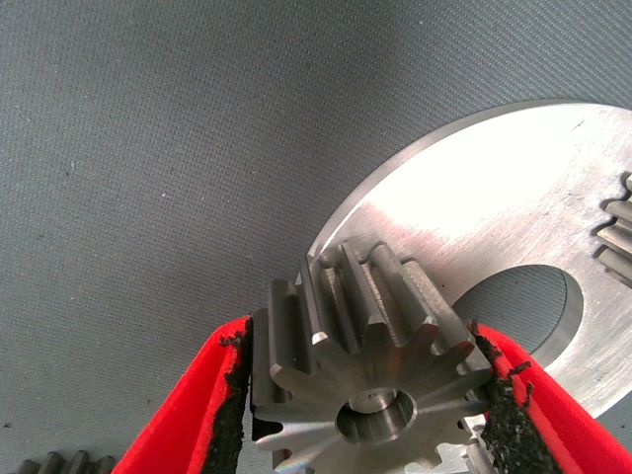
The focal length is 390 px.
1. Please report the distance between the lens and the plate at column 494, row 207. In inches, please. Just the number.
3.8
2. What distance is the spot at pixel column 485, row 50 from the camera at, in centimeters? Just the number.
8.9
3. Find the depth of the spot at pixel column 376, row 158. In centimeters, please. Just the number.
9.7
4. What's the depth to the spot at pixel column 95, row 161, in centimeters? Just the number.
8.6
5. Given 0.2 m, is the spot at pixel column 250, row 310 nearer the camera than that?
yep
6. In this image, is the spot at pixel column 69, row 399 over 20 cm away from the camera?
nope
